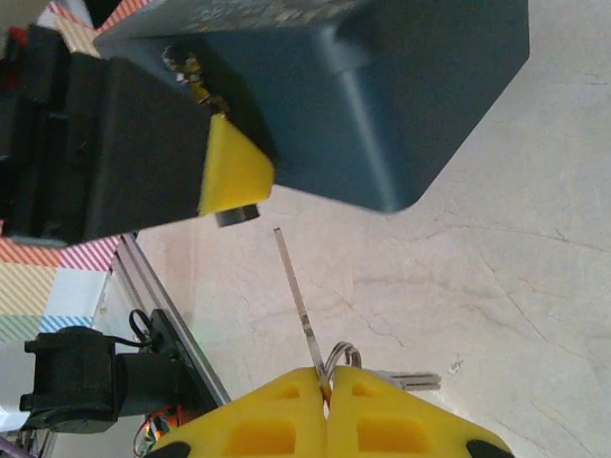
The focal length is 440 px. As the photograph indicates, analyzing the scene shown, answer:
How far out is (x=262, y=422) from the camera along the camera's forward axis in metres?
0.071

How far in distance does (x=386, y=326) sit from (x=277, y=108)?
0.616 ft

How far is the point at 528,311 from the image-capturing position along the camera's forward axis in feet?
0.731

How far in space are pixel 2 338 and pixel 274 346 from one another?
0.538 m

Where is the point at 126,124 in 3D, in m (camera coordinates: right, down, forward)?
(-0.056, -0.033, 0.139)

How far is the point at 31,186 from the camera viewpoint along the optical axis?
133 millimetres

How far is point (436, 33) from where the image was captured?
0.436 feet

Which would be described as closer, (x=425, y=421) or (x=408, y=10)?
(x=425, y=421)

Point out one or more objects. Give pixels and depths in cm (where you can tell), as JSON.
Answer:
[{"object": "padlock", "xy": [193, 75], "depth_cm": 15.9}, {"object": "key", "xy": [298, 300]}]

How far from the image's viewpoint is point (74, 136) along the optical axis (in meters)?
0.138

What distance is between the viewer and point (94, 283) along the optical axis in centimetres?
73.2

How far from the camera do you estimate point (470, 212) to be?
0.844 ft

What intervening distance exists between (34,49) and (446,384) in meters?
0.246

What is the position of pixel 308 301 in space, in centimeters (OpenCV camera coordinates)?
(0.3, 5.8, 35.2)

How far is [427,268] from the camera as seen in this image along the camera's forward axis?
0.273 metres

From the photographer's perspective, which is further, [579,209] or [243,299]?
[243,299]

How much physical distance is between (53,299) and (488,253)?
686 mm

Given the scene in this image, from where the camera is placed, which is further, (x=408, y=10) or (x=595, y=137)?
(x=595, y=137)
